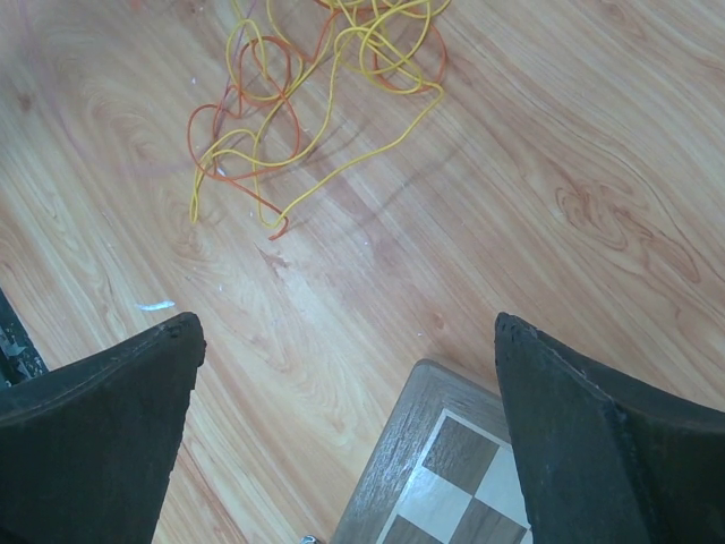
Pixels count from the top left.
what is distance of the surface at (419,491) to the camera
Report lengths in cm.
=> 26.1 cm
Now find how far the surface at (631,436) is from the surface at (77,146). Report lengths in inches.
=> 16.4 in
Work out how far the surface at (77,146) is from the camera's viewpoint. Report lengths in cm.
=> 37.3 cm
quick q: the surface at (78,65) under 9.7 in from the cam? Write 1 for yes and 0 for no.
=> 0
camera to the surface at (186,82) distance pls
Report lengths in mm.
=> 343 mm
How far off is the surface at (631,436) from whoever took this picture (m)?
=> 0.071 m
